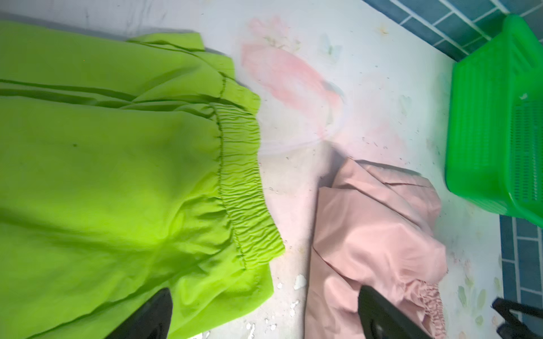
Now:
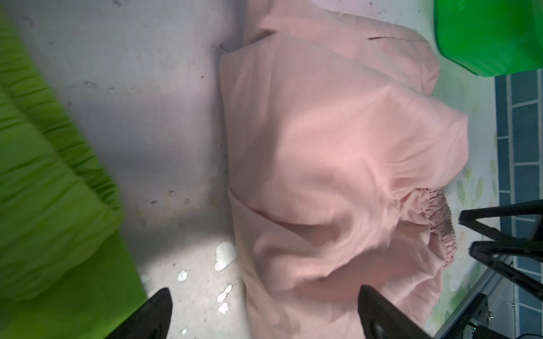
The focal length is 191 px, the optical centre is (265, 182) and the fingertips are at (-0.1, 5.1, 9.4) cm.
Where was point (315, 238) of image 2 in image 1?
[354, 286]
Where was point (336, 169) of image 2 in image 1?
[369, 253]
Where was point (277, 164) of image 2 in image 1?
[344, 245]
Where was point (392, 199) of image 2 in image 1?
[400, 281]
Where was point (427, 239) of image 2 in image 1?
[422, 317]
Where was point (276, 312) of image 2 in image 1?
[328, 318]
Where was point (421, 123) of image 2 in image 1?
[418, 243]
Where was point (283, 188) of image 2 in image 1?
[344, 257]
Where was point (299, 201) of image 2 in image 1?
[350, 265]
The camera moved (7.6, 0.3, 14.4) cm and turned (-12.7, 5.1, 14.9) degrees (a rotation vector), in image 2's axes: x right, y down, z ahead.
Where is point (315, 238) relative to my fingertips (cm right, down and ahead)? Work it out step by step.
Same point in image 1: (354, 286)
Lens distortion: small
With the camera's turn undone = (354, 286) rotated by (12.7, -5.1, -14.9) degrees = (344, 213)
Disparity in x = 344 − 315 = 29 px
Pixels from centre = 344 − 265 = 79 px
Depth = (focal length × move right − pixels from centre × move ahead) ÷ disparity = (191 × 7.6 − 79 × 14.4) ÷ 29 = (1451.6 − 1137.6) ÷ 29 = 314 ÷ 29 = 10.8 cm
Right of the camera ≈ 2.8 cm
Down from the camera ≈ 2.9 cm
Offset = (right, down, depth) − fingertips = (2.8, 2.9, 10.8) − (-0.1, 5.1, 9.4) = (2.9, -2.2, 1.4) cm
Would closing now pinch that exact spot? no
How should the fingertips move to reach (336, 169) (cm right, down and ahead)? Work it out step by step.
Same point in image 1: (369, 253)
Lens distortion: small, but non-square pixels can throw off triangulation
Estimated depth ≈ 12.0 cm
Right of the camera = (x − centre x) × depth ÷ focal length = (336 − 265) × 12.0 ÷ 191 = 4.5 cm
Down from the camera = (y − centre y) × depth ÷ focal length = (169 − 182) × 12.0 ÷ 191 = -0.8 cm
Offset = (right, down, depth) − fingertips = (4.5, -0.8, 12.0) − (-0.1, 5.1, 9.4) = (4.6, -5.9, 2.6) cm
Would closing now pinch that exact spot? no
